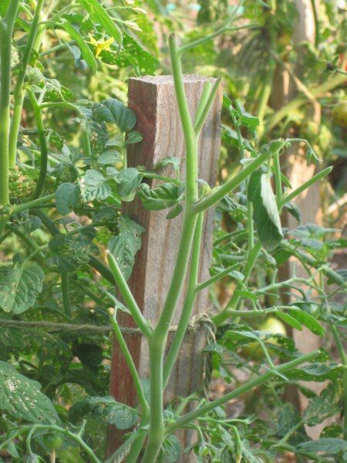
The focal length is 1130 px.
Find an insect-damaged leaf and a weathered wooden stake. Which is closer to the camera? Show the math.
Insect-damaged leaf: pixel (264, 210), depth ≈ 56.9 cm
Weathered wooden stake: pixel (163, 235), depth ≈ 72.7 cm
Comparison: 56.9 < 72.7
Closer: insect-damaged leaf
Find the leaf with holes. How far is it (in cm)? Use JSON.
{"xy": [105, 411], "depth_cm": 69.0}
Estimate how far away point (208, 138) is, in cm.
75.4
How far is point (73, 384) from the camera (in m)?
0.810
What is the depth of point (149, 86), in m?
0.705
